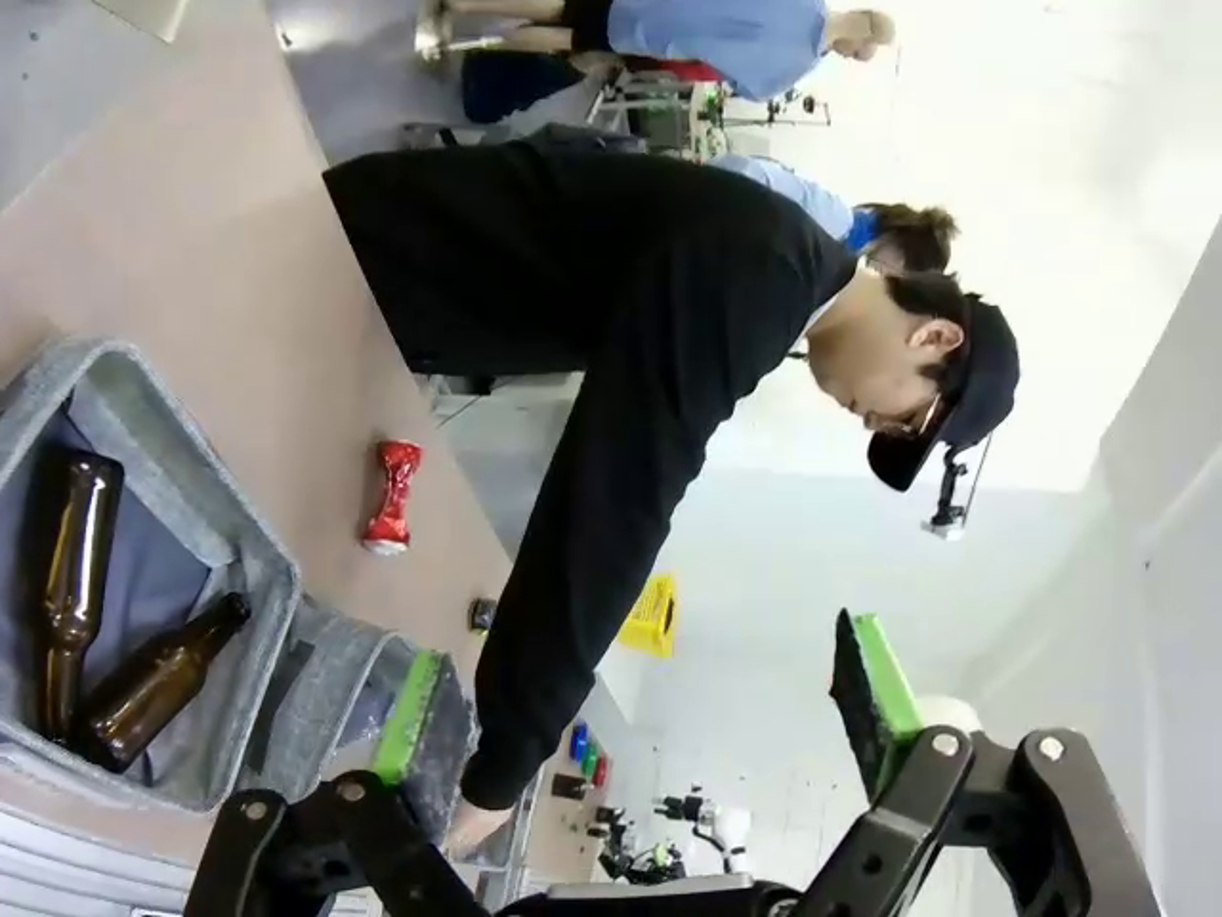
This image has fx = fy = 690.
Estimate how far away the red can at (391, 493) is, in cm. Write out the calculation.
Physical size ≈ 12.5 cm
Endpoints: (383, 553), (399, 441)
Apparent size = √((399 − 383)² + (553 − 441)²) = 113 px
Distance from the camera = focal length × physical size ÷ apparent size = 690 × 12.5 ÷ 113 = 76.3 cm
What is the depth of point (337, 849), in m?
0.087
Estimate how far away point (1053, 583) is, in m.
2.829
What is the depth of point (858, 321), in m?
0.723
